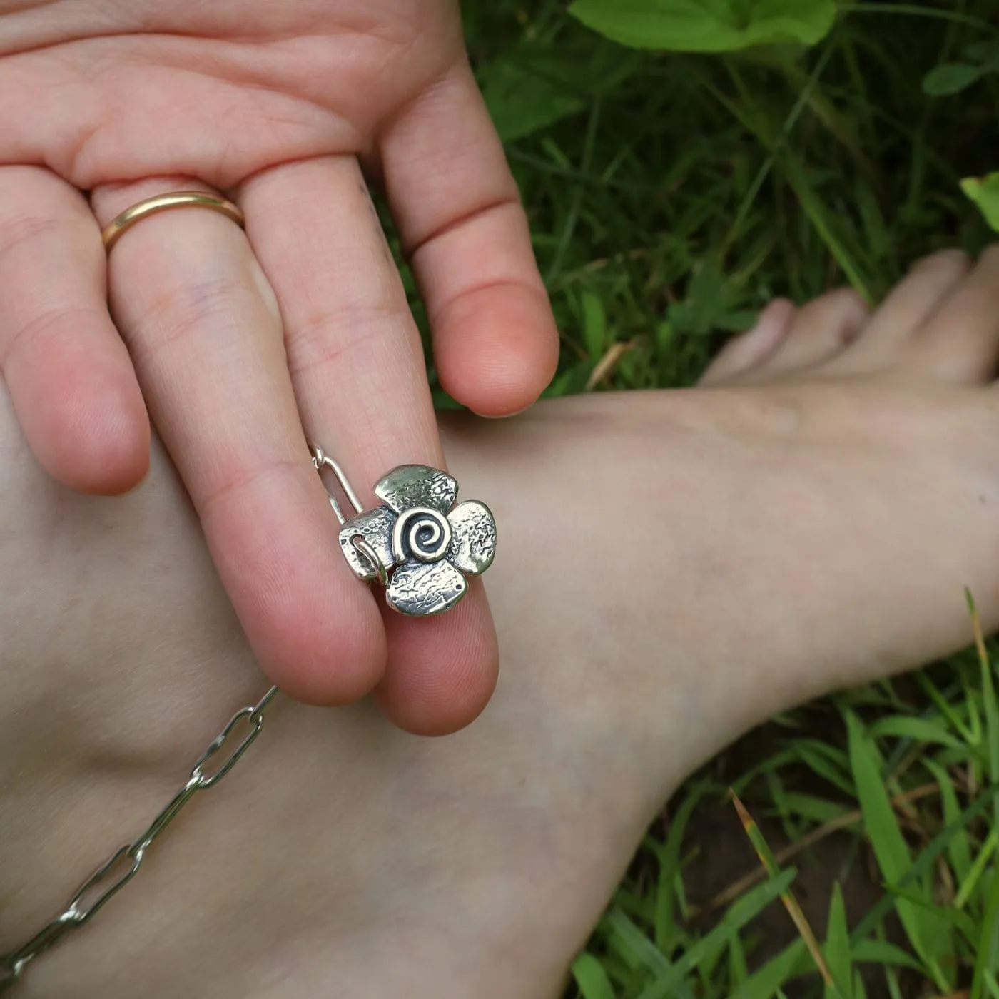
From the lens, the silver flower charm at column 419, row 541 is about 0.199m away.
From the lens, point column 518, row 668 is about 0.229m away.
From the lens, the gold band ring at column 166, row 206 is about 0.221m away.
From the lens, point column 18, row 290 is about 0.203m away.
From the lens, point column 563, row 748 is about 0.231m away.
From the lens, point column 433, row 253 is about 0.242m away.
